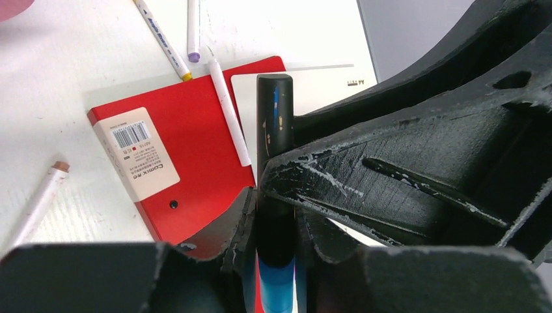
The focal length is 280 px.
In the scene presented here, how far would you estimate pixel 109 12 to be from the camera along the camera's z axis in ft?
0.906

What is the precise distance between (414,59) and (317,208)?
45.7cm

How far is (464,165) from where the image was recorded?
95 millimetres

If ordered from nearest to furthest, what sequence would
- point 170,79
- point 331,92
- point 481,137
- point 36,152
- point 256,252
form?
point 481,137, point 256,252, point 36,152, point 170,79, point 331,92

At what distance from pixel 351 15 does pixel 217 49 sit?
0.851 feet

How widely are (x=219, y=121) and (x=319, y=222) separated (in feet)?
0.784

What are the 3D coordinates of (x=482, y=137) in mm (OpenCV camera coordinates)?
(66, -7, 91)

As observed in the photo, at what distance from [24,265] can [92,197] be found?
0.265 m

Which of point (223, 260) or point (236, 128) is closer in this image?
point (223, 260)

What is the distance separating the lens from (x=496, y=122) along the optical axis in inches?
3.52

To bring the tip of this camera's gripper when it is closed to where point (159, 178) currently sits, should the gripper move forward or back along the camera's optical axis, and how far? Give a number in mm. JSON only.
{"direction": "forward", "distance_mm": 121}

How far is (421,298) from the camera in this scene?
30 millimetres

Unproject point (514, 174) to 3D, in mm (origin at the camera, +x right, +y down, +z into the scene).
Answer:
(75, 5, 90)

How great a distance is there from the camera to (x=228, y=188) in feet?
1.012

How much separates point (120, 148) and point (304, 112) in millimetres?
219

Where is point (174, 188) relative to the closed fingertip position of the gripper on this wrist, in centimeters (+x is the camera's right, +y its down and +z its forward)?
(-10.2, 1.1, 12.8)

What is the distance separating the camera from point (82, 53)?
0.261 metres

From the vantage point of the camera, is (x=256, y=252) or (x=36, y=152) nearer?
(x=256, y=252)

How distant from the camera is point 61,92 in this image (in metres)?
0.250

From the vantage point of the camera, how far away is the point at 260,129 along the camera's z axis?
0.347 feet

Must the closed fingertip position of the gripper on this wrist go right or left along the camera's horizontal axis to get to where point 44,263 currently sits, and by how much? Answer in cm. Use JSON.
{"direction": "left", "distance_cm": 2.6}

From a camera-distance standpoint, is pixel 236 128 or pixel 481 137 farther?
pixel 236 128

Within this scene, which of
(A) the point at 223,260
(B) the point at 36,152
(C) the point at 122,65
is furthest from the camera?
(C) the point at 122,65

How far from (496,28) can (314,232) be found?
105mm

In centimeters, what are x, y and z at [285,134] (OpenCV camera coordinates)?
(0.2, -0.9, 10.5)

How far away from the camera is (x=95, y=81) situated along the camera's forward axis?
0.265 metres

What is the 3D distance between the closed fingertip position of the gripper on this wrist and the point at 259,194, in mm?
41
